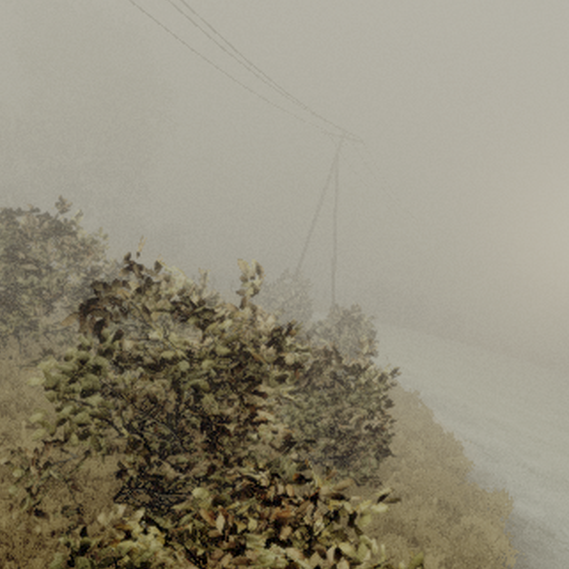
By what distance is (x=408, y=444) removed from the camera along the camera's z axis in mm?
13002

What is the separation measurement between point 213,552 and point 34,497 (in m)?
3.45

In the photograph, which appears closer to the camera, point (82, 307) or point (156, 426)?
point (82, 307)

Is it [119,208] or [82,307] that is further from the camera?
[119,208]

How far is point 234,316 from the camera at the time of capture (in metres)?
6.27

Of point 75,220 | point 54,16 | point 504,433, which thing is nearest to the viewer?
point 75,220

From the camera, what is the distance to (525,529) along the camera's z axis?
38.6ft

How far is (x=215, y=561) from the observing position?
3.77m

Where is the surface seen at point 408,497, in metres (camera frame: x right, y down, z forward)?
(2.49, 4.31, 11.05)

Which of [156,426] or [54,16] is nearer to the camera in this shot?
[156,426]

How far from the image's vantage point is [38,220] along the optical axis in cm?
1224

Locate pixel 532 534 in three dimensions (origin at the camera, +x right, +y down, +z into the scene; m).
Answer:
(5.25, 5.32, 11.58)

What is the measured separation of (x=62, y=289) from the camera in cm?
1330

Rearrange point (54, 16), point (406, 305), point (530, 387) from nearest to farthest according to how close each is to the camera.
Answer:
point (530, 387) < point (54, 16) < point (406, 305)

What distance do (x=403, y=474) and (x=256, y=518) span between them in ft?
28.1

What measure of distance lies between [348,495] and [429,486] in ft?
7.81

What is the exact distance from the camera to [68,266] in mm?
12333
